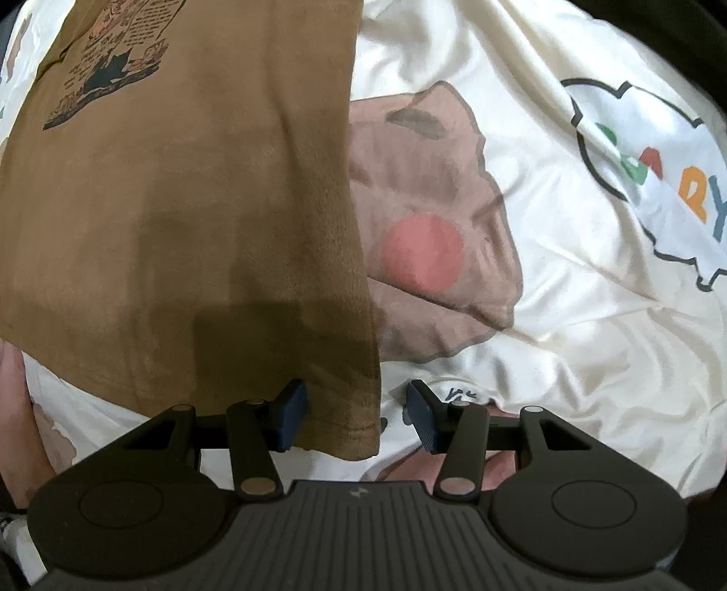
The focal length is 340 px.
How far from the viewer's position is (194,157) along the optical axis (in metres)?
0.13

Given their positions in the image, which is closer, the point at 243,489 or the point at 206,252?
the point at 243,489

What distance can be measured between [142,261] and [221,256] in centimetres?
4.4

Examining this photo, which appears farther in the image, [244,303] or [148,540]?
[244,303]

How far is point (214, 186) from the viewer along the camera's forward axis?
0.13 meters

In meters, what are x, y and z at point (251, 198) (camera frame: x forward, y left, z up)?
(0.132, 0.047, 0.047)

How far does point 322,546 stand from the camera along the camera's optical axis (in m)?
0.04

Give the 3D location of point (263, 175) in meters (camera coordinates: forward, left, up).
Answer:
(0.131, 0.043, 0.057)

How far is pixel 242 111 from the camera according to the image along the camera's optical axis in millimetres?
129

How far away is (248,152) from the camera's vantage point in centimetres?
13.1

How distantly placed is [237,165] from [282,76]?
0.05 meters

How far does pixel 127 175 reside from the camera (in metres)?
0.13

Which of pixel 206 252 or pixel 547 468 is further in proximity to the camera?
pixel 206 252

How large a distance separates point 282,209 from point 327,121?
0.04 meters

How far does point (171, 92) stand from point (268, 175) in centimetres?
8.5

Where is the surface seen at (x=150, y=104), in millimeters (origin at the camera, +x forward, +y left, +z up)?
(131, 115, 111)

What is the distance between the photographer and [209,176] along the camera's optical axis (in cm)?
13.3

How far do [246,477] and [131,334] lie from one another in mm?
119

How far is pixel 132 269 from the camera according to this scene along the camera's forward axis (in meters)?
0.13

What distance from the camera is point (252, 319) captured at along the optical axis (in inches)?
5.25

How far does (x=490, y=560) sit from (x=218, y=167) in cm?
16.1
